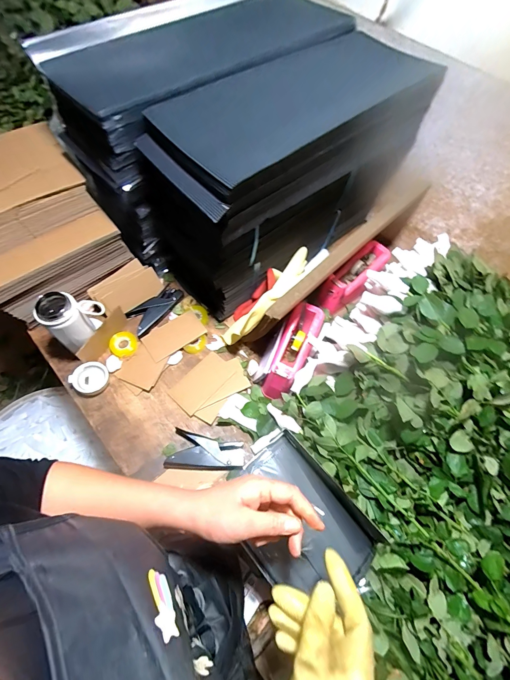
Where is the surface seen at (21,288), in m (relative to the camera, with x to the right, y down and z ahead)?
(-0.480, -0.105, 0.649)

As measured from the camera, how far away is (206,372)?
716 millimetres

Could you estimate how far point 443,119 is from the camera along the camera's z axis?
2.169 feet

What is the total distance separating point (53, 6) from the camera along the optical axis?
1.11 m

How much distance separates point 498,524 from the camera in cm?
53.0

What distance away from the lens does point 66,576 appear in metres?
0.22

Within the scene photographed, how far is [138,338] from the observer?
742 millimetres

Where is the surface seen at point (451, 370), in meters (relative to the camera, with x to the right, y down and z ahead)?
(0.350, 0.054, 0.563)

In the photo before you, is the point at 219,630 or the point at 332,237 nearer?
the point at 219,630

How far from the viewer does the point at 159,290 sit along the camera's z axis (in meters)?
0.79

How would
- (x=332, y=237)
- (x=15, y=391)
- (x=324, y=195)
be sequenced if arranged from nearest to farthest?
(x=324, y=195), (x=332, y=237), (x=15, y=391)

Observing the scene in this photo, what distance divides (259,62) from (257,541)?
71.4 centimetres

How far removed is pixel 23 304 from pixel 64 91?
430 mm

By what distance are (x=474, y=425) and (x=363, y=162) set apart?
0.55 m

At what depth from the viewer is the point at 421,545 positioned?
510 millimetres

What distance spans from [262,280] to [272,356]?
198 mm

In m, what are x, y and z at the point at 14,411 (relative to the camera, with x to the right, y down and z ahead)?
(-0.842, 0.250, 1.107)

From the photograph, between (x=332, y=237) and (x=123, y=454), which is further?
(x=332, y=237)

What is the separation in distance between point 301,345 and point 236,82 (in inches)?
18.89

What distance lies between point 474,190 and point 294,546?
0.79m

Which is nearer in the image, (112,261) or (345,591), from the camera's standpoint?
(345,591)

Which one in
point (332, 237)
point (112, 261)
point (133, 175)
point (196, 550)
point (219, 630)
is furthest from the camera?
point (332, 237)

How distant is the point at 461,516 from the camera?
1.793ft
